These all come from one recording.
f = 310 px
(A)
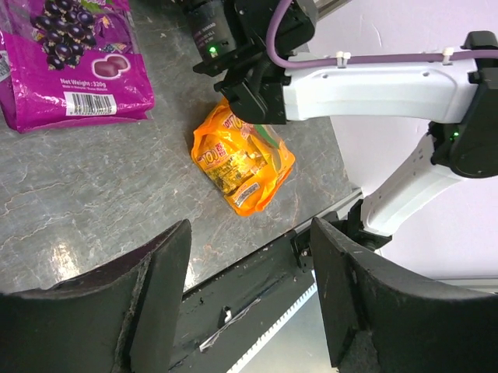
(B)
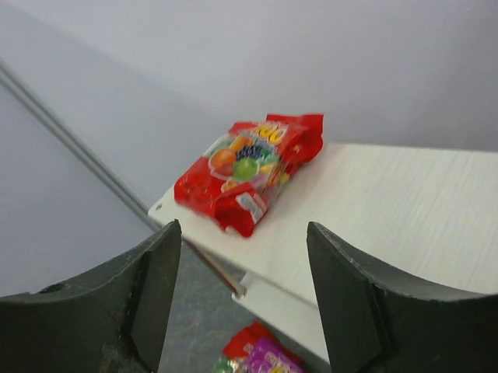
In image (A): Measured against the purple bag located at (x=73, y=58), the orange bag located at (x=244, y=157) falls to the right in the image.
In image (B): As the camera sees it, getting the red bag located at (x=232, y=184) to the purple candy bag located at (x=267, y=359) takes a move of 2.0 in to the right, 11.4 in down and 6.0 in forward.
